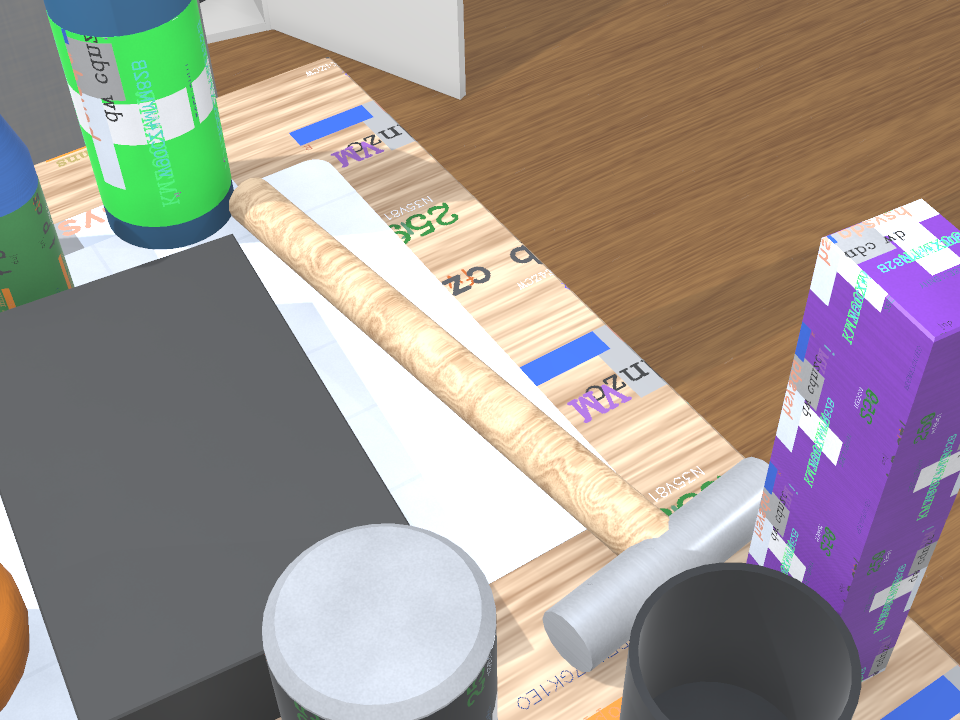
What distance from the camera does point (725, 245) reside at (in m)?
1.611

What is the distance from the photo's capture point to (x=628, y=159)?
1731mm

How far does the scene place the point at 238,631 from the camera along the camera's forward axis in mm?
447

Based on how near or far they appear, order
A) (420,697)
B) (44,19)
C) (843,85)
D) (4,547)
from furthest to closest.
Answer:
(843,85) → (44,19) → (4,547) → (420,697)

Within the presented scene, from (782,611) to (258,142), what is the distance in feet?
1.345

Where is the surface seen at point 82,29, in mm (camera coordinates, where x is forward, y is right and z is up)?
(562, -172, 143)

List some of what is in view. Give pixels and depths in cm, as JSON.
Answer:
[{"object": "box", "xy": [869, 425], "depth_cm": 37.3}]

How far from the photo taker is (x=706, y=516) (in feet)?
1.646

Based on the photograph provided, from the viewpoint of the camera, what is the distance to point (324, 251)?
61.2 cm

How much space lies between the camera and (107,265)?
64.5 cm

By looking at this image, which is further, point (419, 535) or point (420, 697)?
point (419, 535)

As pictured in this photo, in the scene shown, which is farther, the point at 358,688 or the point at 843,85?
the point at 843,85

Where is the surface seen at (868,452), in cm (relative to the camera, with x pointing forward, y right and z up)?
(37.8, 11.3, -2.7)

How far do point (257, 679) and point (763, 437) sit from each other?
1.022m

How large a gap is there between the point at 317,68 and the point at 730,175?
103.8 centimetres

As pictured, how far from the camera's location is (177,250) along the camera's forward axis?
2.139 ft

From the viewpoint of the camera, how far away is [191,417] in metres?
0.515

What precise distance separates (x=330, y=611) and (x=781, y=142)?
1.502 meters
